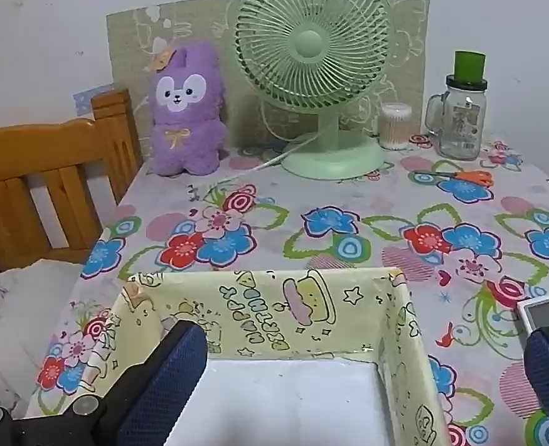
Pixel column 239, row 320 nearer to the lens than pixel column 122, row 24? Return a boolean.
True
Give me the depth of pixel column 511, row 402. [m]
Roughly 0.233 meters.
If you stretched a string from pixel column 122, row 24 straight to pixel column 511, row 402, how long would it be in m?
Roughly 0.767 meters.
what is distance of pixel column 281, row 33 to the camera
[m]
Roughly 0.438 meters.
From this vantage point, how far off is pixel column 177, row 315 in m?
Roughly 0.279 meters.
